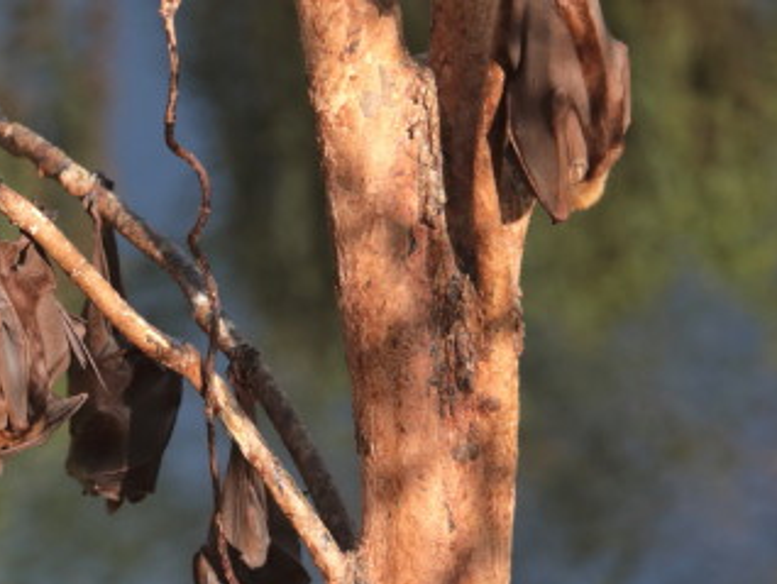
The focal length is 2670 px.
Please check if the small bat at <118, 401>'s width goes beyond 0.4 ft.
No.

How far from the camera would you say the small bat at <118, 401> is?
Roughly 6.9 ft.

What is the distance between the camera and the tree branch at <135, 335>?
Roughly 6.5 ft.

